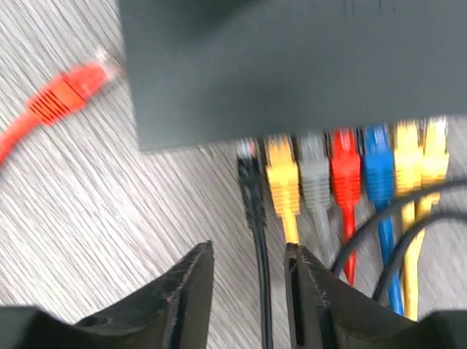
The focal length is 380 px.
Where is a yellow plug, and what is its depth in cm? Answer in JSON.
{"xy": [283, 177], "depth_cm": 16.5}
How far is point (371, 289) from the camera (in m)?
0.20
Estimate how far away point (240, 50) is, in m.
0.15
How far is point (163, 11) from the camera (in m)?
0.15
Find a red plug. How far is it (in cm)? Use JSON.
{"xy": [345, 152], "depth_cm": 16.7}
